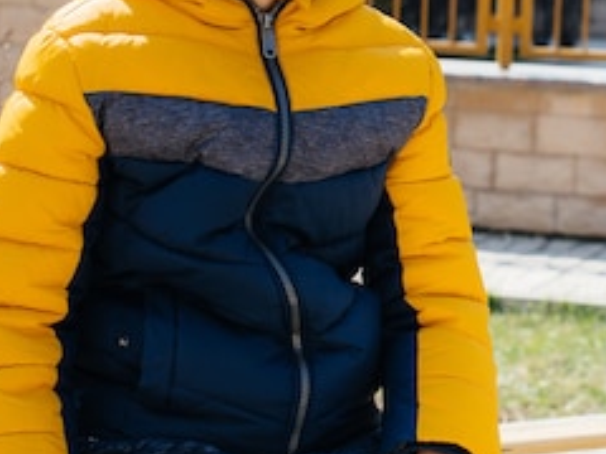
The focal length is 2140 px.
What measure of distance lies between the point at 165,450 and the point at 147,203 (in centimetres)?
29

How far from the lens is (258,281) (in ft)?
8.09

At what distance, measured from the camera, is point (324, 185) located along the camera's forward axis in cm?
252

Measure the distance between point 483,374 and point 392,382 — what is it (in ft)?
0.36

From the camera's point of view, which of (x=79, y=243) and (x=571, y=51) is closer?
(x=79, y=243)

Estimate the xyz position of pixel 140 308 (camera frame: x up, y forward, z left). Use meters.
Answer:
(-0.10, 2.53, 0.19)

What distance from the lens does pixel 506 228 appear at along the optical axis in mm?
9390

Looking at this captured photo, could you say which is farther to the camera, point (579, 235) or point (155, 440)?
point (579, 235)

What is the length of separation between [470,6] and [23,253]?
14768 mm

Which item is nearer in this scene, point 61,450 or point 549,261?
point 61,450

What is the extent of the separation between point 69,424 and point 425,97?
0.58 meters

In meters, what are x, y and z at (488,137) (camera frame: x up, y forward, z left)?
(0.39, 9.33, -0.81)

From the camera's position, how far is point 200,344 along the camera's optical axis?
2484 millimetres

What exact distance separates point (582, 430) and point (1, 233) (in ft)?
3.96

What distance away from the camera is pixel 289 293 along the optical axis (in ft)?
8.14

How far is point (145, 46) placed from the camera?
96.7 inches

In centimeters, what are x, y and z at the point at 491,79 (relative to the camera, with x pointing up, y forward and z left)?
(64, 929, -82)

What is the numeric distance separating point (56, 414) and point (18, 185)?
10.3 inches

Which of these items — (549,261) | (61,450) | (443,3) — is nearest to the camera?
(61,450)

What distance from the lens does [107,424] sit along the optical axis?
8.39ft

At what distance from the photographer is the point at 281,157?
2.47 metres

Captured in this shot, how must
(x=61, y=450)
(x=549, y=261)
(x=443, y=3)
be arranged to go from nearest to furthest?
(x=61, y=450)
(x=549, y=261)
(x=443, y=3)

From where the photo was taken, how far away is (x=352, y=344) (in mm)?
2553
